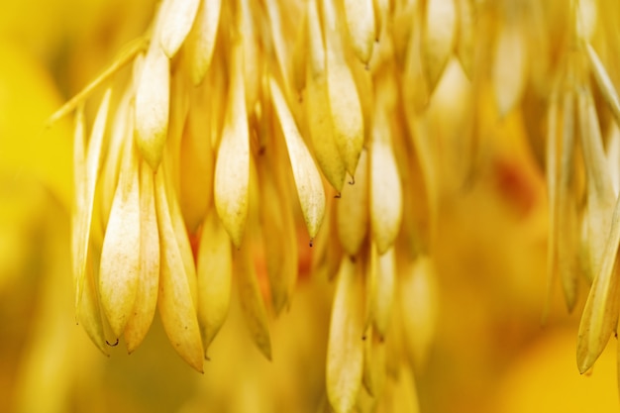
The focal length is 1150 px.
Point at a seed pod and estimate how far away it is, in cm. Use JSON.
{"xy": [86, 188], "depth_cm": 18.3}
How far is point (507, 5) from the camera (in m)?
0.24
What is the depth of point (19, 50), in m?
0.24
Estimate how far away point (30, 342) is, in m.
0.23
